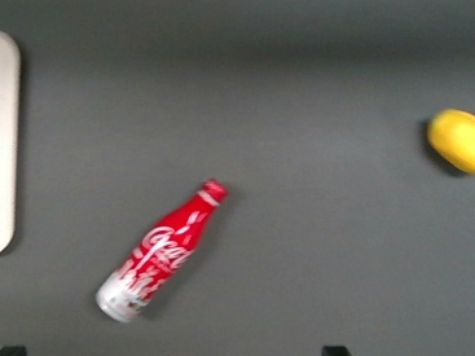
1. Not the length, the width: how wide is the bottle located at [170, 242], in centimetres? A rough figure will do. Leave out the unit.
5
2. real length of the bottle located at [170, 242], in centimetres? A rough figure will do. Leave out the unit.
19
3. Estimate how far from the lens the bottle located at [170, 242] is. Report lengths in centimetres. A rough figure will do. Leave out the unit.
55
